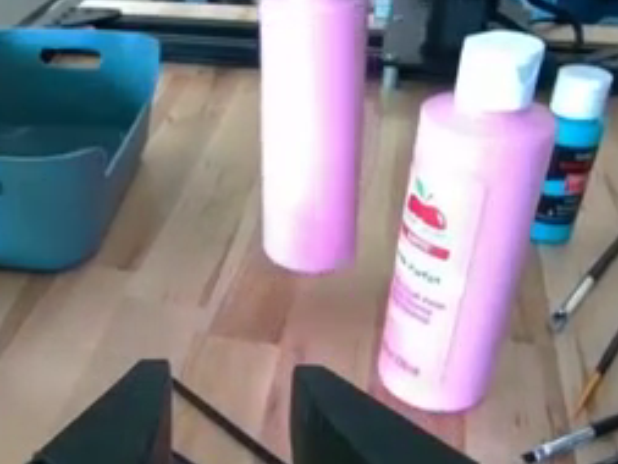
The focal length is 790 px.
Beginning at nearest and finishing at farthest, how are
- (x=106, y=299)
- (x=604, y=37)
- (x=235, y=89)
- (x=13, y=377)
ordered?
(x=13, y=377)
(x=106, y=299)
(x=235, y=89)
(x=604, y=37)

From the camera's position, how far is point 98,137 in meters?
0.58

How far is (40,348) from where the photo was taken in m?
0.38

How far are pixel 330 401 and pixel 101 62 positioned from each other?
52.1 centimetres

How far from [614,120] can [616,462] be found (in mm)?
376

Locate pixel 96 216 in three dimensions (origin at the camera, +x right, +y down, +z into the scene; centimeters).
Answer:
(-12.1, -0.9, 43.5)

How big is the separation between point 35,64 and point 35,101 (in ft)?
0.09

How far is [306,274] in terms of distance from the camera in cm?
45.5

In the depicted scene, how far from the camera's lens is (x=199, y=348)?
39.2 cm

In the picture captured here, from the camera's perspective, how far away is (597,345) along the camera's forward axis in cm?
41.9

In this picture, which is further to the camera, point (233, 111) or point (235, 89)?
point (235, 89)

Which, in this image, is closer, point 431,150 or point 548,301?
point 431,150

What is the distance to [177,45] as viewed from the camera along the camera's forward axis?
738 millimetres

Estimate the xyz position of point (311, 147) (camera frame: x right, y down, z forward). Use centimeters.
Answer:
(-0.1, -3.9, 38.2)

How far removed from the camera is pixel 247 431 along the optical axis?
1.140 ft

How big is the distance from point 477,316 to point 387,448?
0.27 meters

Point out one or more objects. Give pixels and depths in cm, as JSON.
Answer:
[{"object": "pink paint bottle", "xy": [311, 101], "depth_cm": 37.0}]

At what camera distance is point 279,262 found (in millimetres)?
421
